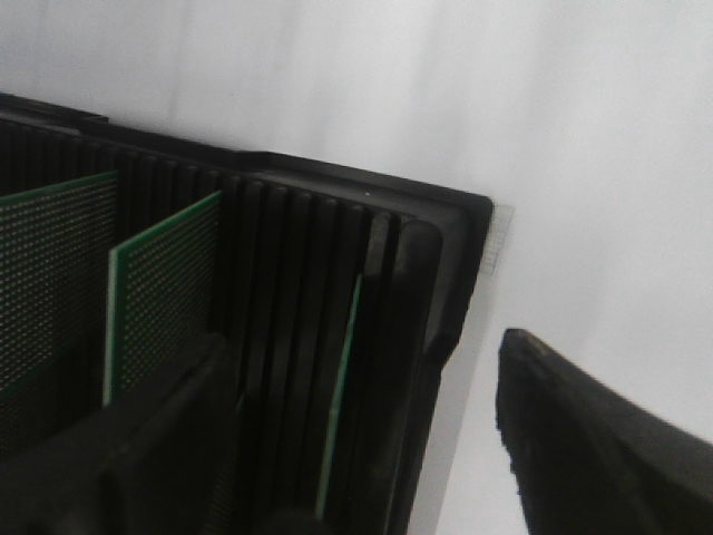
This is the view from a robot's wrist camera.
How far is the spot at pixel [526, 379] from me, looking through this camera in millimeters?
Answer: Approx. 97 mm
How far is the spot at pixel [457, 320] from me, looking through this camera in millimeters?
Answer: Approx. 192 mm
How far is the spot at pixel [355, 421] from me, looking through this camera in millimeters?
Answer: Approx. 182 mm
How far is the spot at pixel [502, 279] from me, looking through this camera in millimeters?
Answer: Approx. 188 mm
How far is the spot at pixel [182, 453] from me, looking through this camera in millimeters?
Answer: Approx. 89 mm
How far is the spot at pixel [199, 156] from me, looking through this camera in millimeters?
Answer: Approx. 205 mm
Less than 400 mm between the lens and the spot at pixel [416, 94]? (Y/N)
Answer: Y
